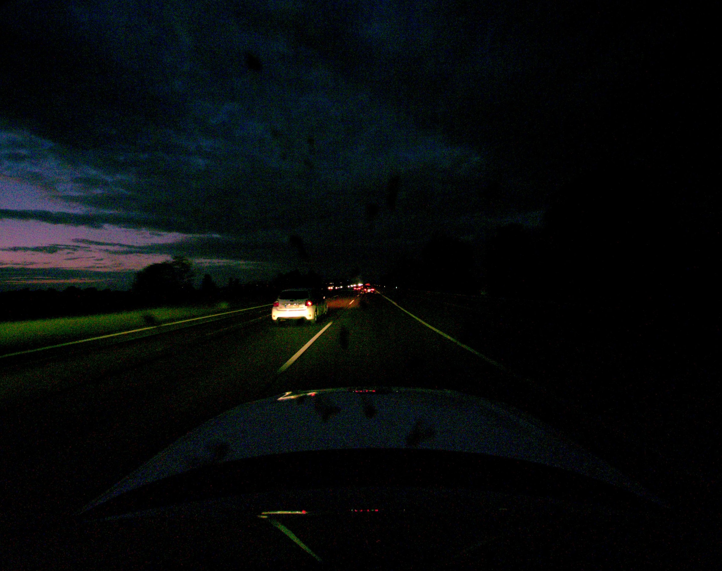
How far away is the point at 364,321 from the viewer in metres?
11.5

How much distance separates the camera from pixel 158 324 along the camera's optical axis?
11.9m

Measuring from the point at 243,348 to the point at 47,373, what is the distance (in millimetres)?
3222

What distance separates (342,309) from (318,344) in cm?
1058

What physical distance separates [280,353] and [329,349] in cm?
113

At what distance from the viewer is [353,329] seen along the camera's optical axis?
31.3 ft

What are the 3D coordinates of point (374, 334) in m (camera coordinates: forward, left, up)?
(8.38, -0.25, -1.55)

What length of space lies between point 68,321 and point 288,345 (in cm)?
774

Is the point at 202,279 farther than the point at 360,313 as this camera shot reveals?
Yes

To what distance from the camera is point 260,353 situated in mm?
6270

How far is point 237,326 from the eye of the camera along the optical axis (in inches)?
388

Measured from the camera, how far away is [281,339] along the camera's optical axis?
793 cm

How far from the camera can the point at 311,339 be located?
7.73 metres

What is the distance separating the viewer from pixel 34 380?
3.78 m

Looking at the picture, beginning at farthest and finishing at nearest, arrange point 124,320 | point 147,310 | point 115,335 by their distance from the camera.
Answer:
point 147,310 > point 124,320 > point 115,335

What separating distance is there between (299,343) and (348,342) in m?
1.30

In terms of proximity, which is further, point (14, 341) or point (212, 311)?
point (212, 311)

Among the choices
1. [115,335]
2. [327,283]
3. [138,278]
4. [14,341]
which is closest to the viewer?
[14,341]

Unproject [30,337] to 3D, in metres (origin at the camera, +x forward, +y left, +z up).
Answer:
(7.62, 9.46, -1.48)

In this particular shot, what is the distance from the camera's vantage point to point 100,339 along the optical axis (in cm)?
837

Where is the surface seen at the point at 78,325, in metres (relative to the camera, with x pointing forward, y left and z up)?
(8.98, 9.58, -1.36)

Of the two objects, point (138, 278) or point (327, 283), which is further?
point (327, 283)

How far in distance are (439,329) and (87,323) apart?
39.6ft
